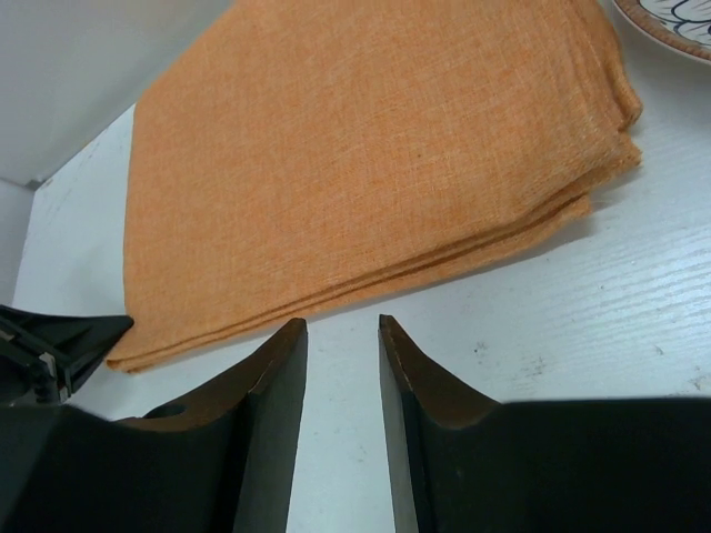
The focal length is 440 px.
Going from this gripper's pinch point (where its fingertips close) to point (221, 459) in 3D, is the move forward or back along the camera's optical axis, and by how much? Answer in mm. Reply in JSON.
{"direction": "back", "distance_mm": 90}

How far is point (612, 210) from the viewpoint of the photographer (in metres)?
0.22

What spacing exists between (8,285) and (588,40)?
2.827 feet

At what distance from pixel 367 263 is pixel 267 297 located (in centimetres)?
8.8

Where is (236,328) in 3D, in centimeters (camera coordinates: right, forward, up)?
(-9.2, 33.1, -4.4)

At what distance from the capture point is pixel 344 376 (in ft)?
0.93

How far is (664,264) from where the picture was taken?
0.20 meters

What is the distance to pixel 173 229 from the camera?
43.4 cm

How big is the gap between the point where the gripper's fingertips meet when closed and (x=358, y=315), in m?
0.14

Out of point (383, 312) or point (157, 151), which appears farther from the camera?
point (157, 151)

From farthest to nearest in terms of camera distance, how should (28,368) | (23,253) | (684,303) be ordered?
(23,253)
(28,368)
(684,303)

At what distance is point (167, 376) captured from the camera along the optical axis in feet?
1.30

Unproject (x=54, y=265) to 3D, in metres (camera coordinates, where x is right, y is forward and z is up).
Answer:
(-0.431, 0.619, 0.005)

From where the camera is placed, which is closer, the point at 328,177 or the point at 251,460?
the point at 251,460

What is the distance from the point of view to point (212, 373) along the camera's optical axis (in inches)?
14.16

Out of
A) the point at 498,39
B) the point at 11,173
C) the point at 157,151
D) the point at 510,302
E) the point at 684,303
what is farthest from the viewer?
the point at 11,173

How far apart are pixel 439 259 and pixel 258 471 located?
0.622ft

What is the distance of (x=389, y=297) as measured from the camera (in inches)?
11.05

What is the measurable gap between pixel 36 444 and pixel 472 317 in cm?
23.2

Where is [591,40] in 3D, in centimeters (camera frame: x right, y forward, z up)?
(12.4, 23.0, 12.1)

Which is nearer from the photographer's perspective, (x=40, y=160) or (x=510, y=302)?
(x=510, y=302)

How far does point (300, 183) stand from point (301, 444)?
190 mm

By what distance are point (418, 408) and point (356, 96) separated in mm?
300

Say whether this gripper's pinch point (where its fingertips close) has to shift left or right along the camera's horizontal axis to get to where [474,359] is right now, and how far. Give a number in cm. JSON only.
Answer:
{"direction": "right", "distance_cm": 6.9}

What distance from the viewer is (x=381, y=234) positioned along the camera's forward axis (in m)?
0.28

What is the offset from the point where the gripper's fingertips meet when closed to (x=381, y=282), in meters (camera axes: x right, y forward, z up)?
(0.020, 0.124, 0.011)

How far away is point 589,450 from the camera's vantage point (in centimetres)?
3.1
